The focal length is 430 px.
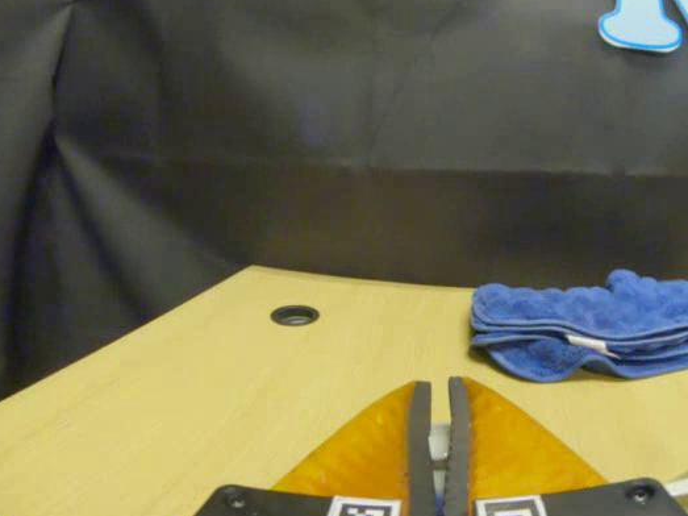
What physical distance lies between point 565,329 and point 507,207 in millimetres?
216

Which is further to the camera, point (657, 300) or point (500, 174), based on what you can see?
point (500, 174)

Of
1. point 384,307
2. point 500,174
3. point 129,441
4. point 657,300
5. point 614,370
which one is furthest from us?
point 384,307

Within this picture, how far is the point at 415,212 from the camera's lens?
556mm

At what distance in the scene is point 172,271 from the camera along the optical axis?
684 mm

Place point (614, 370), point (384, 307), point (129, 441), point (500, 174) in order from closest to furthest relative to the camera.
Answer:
point (129, 441)
point (614, 370)
point (500, 174)
point (384, 307)

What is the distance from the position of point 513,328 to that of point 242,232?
1.439 ft

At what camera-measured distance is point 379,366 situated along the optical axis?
418 mm

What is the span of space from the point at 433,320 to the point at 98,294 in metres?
0.581

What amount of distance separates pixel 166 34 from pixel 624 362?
0.806 metres

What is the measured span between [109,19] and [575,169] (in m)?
0.810

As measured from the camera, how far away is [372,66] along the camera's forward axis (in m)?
0.497

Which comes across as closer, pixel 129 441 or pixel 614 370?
pixel 129 441

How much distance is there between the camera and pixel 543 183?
1.592 ft

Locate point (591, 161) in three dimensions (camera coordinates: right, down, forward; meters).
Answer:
(0.313, -0.135, 0.455)

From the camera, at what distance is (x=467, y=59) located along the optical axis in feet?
1.514

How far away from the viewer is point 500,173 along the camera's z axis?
496mm

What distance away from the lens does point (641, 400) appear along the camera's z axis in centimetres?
29.3

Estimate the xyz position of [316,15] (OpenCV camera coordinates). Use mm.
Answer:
(-55, -374, 493)

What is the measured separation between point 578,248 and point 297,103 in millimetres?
447

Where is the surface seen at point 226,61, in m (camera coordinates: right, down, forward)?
(-0.187, -0.315, 0.543)

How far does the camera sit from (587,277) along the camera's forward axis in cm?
51.8

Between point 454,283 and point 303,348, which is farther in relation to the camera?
point 454,283
